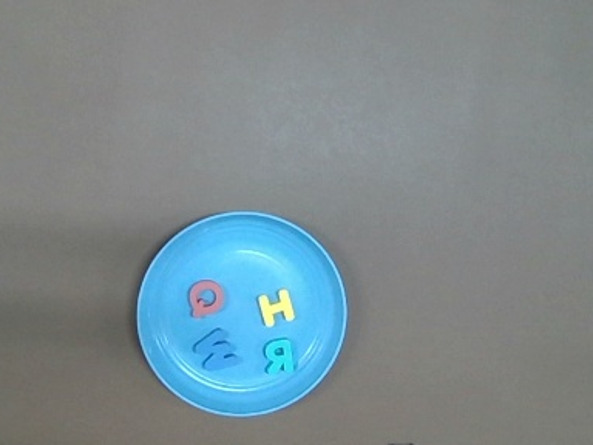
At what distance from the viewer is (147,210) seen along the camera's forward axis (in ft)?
1.823

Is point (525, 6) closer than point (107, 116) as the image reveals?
No

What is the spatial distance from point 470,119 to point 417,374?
0.256 m

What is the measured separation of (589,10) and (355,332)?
380mm

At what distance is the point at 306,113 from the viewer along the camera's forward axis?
56.6 centimetres

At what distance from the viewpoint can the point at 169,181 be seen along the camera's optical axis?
55.5cm

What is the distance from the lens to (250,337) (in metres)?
0.575

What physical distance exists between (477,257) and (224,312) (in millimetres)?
255

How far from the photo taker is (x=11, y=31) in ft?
1.717

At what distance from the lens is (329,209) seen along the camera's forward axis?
57.8 cm

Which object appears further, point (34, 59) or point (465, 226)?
point (465, 226)

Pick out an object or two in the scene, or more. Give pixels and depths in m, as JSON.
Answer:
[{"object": "blue plate", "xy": [241, 251], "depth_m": 0.567}]

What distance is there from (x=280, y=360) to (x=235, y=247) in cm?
11.8

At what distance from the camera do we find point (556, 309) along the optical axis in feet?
2.025

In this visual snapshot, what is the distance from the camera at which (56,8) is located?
0.527m

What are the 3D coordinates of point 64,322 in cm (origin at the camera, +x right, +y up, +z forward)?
(-22.3, -9.6, 55.5)

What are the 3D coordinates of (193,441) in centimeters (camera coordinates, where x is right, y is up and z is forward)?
(-10.3, -21.8, 58.4)

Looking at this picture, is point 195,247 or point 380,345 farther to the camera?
point 380,345
